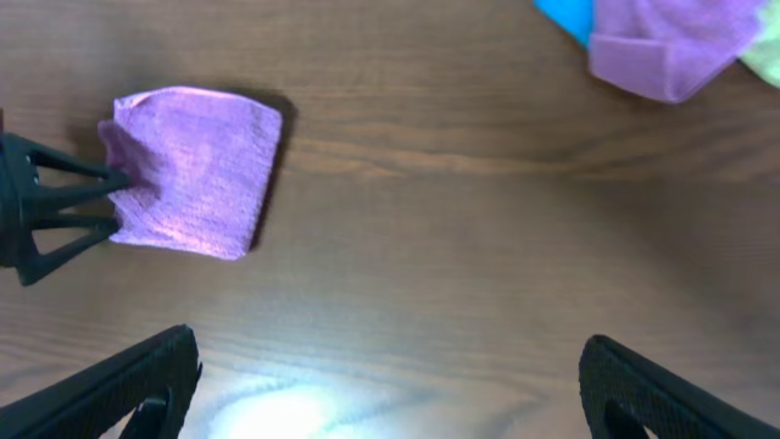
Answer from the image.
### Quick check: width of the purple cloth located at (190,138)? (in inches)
roughly 5.7in

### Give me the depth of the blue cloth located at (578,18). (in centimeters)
roughly 35.9cm

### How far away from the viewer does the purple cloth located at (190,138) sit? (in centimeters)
roughly 34.5cm

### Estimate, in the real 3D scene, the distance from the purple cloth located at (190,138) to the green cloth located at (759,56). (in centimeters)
roughly 47.6cm

